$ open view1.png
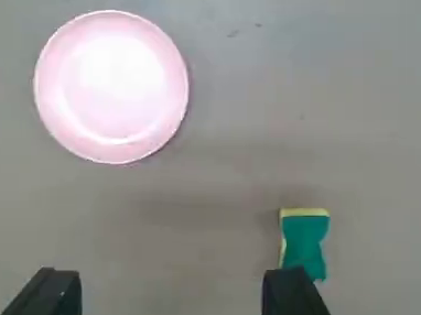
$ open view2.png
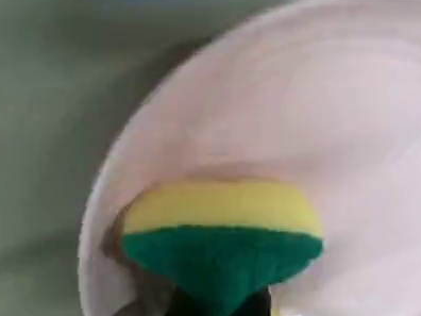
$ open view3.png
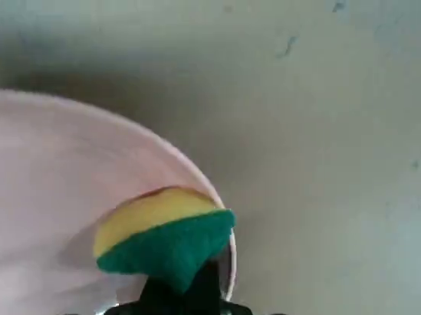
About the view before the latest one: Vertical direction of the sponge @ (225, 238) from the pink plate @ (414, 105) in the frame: down
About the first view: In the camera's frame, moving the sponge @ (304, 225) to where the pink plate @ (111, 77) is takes 258 mm to the left, 198 mm up and 2 mm back.
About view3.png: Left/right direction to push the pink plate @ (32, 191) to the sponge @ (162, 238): right.
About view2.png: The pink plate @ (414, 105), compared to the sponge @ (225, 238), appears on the right side in the image.
